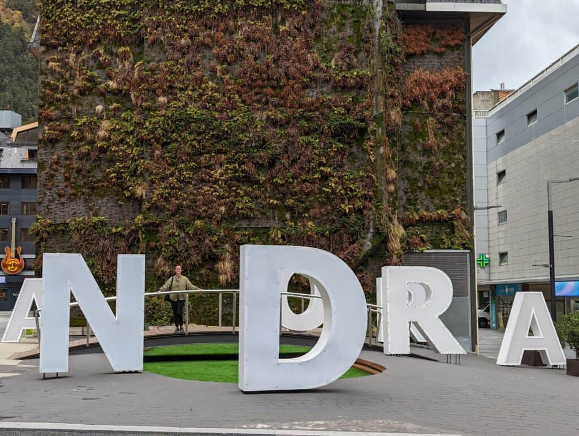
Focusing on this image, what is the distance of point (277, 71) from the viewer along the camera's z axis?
72.0 feet

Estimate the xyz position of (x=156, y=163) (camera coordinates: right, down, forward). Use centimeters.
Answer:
(-401, -164, 2133)

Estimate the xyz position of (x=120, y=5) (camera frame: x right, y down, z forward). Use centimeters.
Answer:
(-526, -661, 2198)

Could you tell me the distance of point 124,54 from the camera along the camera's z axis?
71.7 ft

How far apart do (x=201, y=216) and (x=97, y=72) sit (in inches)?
220

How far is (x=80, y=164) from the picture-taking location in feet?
70.3

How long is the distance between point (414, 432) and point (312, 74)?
1662 cm

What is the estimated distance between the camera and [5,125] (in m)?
76.4

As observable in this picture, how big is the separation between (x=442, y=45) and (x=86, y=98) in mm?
11673

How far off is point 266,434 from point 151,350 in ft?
29.6

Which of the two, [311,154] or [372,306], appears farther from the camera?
[311,154]

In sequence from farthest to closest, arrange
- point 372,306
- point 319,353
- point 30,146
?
1. point 30,146
2. point 372,306
3. point 319,353

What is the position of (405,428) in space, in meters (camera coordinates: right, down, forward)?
(1.14, 2.07, 6.95)

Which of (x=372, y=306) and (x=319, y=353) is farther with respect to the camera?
(x=372, y=306)

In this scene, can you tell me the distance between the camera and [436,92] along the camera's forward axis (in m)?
23.2

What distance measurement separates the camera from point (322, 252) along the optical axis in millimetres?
9586

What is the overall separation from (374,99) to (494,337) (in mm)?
19489

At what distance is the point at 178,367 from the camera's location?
1317cm

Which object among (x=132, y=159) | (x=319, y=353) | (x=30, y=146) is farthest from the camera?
(x=30, y=146)

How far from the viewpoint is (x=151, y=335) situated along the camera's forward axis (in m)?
15.5

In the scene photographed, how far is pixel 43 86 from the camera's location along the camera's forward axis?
21.7 m

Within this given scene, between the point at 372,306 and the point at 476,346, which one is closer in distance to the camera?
the point at 372,306

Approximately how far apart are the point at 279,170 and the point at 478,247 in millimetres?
32947
